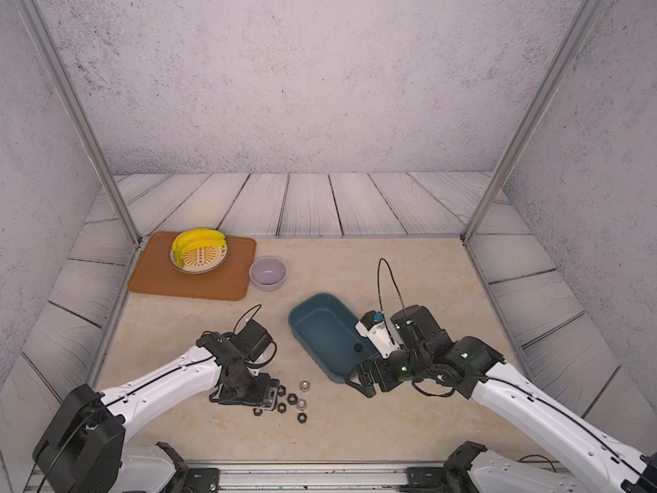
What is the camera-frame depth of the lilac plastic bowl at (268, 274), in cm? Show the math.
Edges: (268, 256), (268, 291)
Physical size ≈ 11.2 cm
Apparent size = 291 − 256 = 35 px
Focal length ≈ 350 px
Depth = focal length × physical size / apparent size = 350 × 11.2 / 35 = 112.0 cm
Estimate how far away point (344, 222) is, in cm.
122.7
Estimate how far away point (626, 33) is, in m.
0.686
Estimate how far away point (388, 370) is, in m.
0.662
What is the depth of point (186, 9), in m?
0.766
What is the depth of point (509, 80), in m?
0.876
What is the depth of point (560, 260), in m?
0.865
